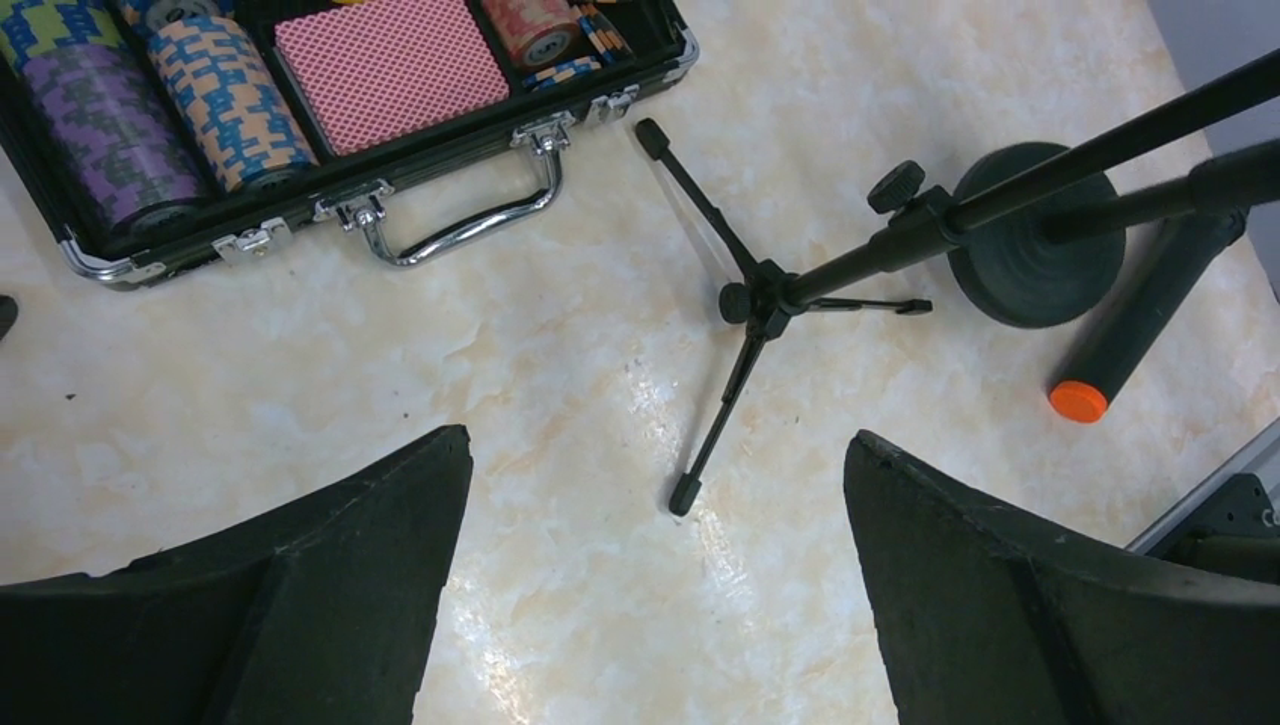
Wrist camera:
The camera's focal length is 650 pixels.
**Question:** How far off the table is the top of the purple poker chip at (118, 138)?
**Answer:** approximately 47 mm

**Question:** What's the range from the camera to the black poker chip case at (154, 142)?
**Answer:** approximately 251 mm

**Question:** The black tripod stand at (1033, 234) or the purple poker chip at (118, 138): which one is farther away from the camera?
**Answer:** the black tripod stand

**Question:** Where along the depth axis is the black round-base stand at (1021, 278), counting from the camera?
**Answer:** approximately 376 mm

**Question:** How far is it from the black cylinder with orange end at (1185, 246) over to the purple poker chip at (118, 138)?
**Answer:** approximately 641 mm

